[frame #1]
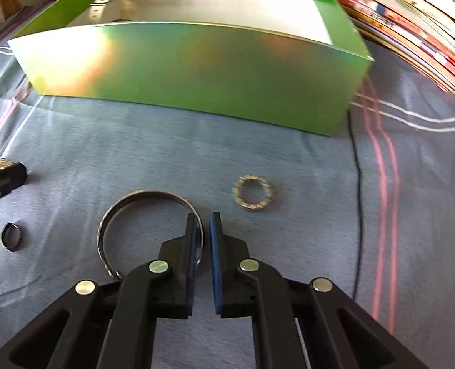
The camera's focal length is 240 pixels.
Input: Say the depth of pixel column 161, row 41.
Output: The camera depth at pixel column 161, row 41 is 11.4 centimeters.
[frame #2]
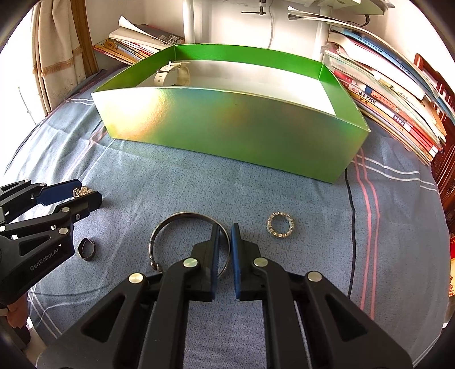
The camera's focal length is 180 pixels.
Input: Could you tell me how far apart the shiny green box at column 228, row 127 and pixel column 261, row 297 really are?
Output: Between the shiny green box at column 228, row 127 and pixel column 261, row 297, the distance is 12.3 centimeters.
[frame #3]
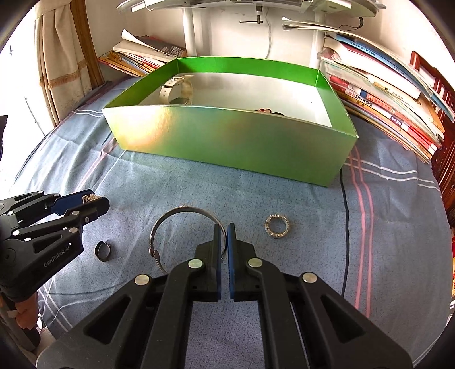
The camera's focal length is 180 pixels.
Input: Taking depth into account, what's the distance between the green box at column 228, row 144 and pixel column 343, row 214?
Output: The direct distance between the green box at column 228, row 144 and pixel column 343, row 214 works out to 13.8 centimeters.
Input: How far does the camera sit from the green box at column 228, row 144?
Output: Looking through the camera, the green box at column 228, row 144 is about 16.3 centimeters away.
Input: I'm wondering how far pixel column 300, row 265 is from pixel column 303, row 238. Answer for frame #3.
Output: The 3D distance between pixel column 303, row 238 and pixel column 300, row 265 comes to 2.6 centimeters.
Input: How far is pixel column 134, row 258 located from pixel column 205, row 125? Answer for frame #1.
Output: Going straight from pixel column 134, row 258 to pixel column 205, row 125 covers 10.1 centimeters.
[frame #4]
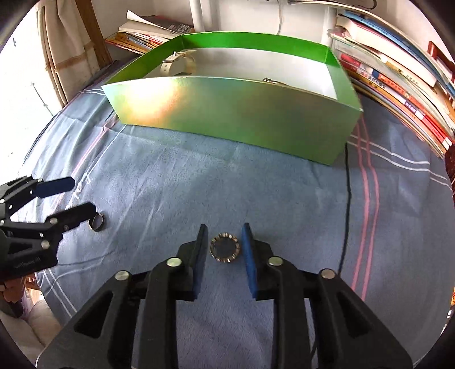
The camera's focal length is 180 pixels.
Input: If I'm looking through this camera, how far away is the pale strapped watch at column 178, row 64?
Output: The pale strapped watch at column 178, row 64 sits 21.2 centimeters from the camera.
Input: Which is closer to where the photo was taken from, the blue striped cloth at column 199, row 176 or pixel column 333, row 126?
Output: Comparing how far the blue striped cloth at column 199, row 176 and pixel column 333, row 126 are from the camera, the nearer is pixel column 333, row 126.
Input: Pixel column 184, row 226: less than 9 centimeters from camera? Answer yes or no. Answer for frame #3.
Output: no
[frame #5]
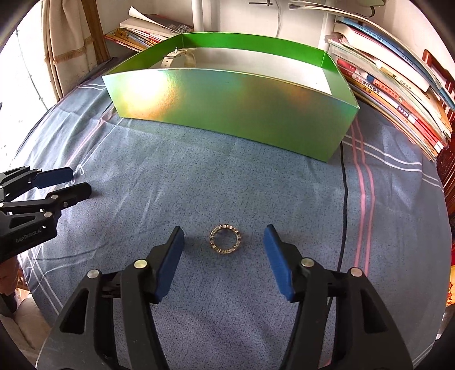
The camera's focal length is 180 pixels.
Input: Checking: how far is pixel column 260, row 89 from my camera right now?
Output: The camera is separated from pixel column 260, row 89 by 12.1 centimeters.
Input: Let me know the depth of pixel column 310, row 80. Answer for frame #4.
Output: The camera is separated from pixel column 310, row 80 by 23.9 centimeters.
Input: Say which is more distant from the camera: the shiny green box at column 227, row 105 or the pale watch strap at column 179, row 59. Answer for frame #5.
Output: For the shiny green box at column 227, row 105 versus the pale watch strap at column 179, row 59, the deeper object is the pale watch strap.
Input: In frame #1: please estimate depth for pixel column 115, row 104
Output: The camera sees pixel column 115, row 104 at a depth of 16.9 centimeters.
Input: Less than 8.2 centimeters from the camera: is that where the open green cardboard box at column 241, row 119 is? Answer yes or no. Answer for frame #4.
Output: no
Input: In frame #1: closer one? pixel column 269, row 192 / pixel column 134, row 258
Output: For pixel column 269, row 192 versus pixel column 134, row 258, closer to the camera is pixel column 134, row 258.
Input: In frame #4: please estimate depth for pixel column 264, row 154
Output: The camera sees pixel column 264, row 154 at a depth of 16.8 centimeters.
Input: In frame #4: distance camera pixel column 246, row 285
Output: The photo places pixel column 246, row 285 at a depth of 11.2 centimeters.
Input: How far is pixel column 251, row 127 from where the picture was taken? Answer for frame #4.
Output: The estimated depth of pixel column 251, row 127 from the camera is 15.1 centimeters.
